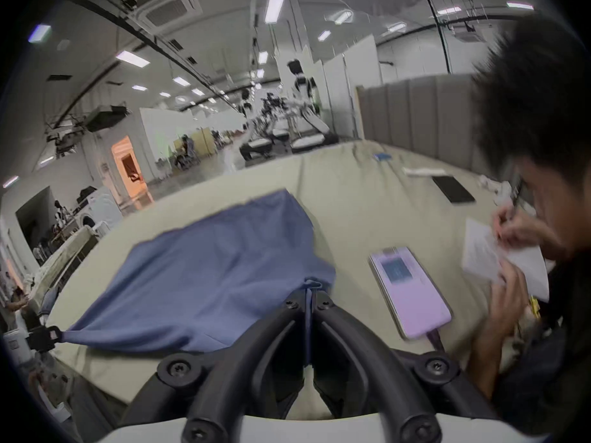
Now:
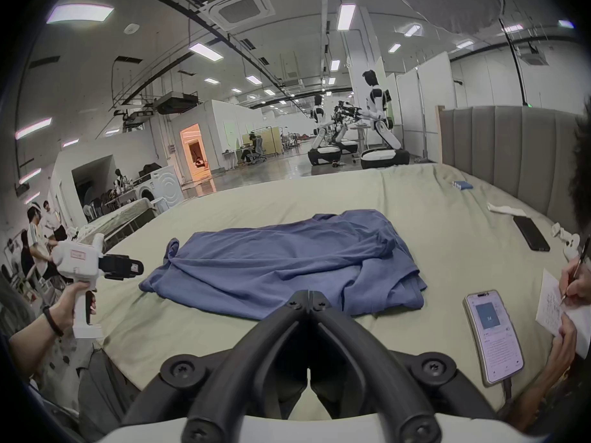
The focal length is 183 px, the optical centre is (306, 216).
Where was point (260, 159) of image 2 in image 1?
[194, 162]
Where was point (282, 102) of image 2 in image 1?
[211, 100]
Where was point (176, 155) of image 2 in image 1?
[110, 173]
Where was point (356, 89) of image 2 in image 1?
[283, 80]
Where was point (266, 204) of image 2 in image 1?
[192, 206]
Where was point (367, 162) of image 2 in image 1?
[297, 150]
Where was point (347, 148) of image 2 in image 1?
[278, 138]
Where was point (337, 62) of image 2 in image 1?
[265, 54]
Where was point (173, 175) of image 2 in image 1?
[109, 195]
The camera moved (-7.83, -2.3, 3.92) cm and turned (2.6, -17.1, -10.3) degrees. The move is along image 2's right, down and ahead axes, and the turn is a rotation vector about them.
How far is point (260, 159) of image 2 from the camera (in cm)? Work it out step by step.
In image 1: (194, 162)
Lens distortion: too large to triangulate
Estimated depth ~ 697.9 cm
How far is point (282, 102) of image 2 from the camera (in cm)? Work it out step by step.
In image 1: (211, 100)
Lens distortion: too large to triangulate
Estimated depth ~ 705.9 cm
